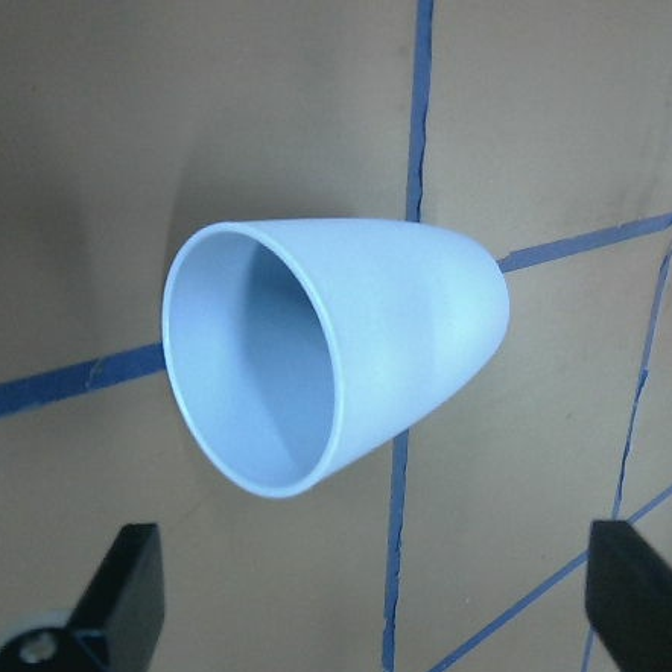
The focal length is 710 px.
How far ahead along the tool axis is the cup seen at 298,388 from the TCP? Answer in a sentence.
Looking down the gripper's axis, the fingertips are behind the cup seen at 298,388 by 8.9 centimeters.
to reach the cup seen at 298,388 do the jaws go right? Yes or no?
No
